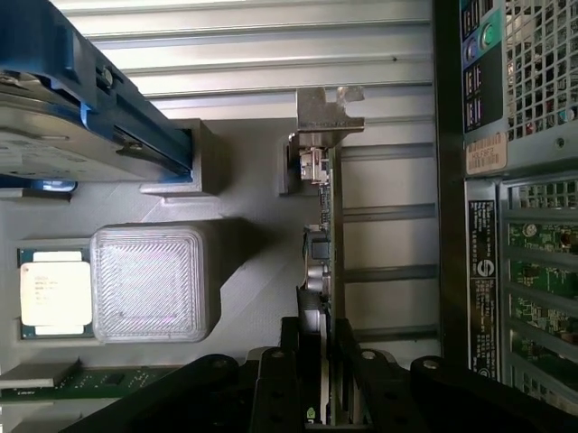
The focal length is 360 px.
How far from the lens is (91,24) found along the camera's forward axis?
0.228 meters

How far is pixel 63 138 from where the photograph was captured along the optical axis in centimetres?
11.4

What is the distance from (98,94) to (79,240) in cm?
14.8

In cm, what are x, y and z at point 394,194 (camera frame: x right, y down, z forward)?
(6.9, -1.7, 23.0)

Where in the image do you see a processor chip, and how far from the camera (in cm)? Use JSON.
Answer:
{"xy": [55, 293], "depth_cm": 20.7}

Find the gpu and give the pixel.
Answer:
[327,225]

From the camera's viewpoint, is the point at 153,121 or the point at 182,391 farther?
the point at 153,121

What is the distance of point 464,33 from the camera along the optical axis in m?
0.206

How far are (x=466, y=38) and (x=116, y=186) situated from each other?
229 millimetres

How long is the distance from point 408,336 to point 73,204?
231 mm

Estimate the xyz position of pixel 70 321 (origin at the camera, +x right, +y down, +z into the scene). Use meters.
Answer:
(-0.129, 0.060, 0.208)

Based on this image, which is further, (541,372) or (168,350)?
(168,350)

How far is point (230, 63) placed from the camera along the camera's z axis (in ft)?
0.751

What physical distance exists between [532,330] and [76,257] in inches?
10.59

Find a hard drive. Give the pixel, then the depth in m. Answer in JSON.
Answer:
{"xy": [55, 116], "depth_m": 0.092}

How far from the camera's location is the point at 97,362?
0.733ft

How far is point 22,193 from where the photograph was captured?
0.184 m

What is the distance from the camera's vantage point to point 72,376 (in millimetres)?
213

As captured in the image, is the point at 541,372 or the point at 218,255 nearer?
the point at 218,255

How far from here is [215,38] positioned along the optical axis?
0.229 metres
